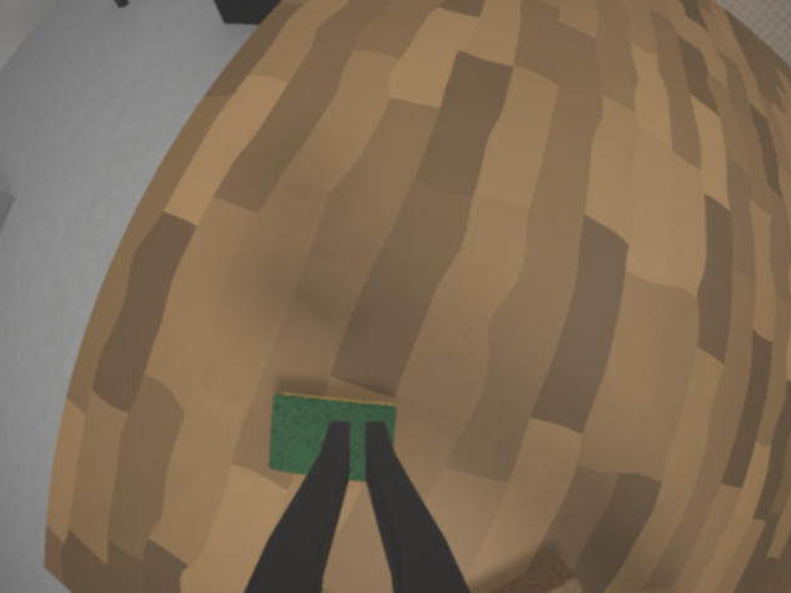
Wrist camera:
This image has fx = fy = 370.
### How much should the hand move up or down, in its own frame, to line up with the surface at 626,481?
(1) up by 107 mm (2) down by 107 mm
2

### in the cam frame, jaws up or down toward the surface at 339,41
(1) up (2) down
1

### I want to touch the surface at 464,203. How should I move, in my own frame?
(1) left by 87 mm / up by 121 mm / forward by 149 mm (2) right by 87 mm / up by 121 mm / forward by 149 mm (3) right by 87 mm / down by 121 mm / forward by 149 mm (4) left by 87 mm / down by 121 mm / forward by 149 mm
2

### Tell me the sideways distance I'd have to cover to line up with the sponge near 310,425.
(1) left by 33 mm (2) right by 33 mm
1

### Where does the surface at 626,481 sit laterally compared with the fingertips?
(1) left by 230 mm (2) right by 230 mm
2

### Is the surface at 339,41 found on the right side of the jaws from the camera's view?
(1) Yes (2) No
2

